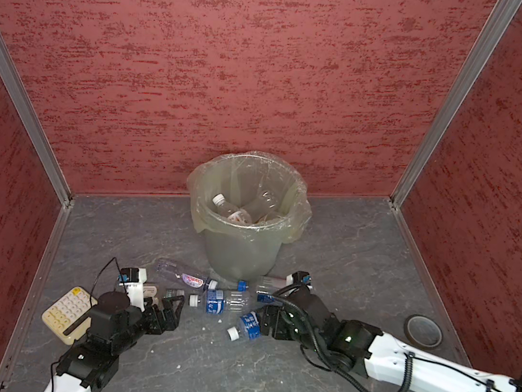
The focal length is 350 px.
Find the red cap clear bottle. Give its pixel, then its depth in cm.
(265, 205), 96.5 cm
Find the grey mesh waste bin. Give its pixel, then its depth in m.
(246, 207), 1.030 m
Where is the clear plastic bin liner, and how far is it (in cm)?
(247, 189), 101.4 cm
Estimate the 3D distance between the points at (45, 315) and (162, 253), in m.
0.364
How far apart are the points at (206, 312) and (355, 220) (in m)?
0.614
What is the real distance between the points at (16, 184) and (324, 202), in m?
0.982
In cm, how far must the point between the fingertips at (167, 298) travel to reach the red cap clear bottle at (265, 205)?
37.0
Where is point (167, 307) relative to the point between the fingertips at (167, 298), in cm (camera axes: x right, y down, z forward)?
1.4, -0.2, -9.5
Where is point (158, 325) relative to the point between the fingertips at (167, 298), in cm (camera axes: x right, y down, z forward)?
-0.3, 3.5, -10.4
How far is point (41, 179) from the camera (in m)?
1.129
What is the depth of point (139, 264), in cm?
106.5
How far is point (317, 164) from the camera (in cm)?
115.7
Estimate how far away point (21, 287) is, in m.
1.021
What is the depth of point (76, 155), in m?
1.142
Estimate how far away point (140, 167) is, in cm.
117.8
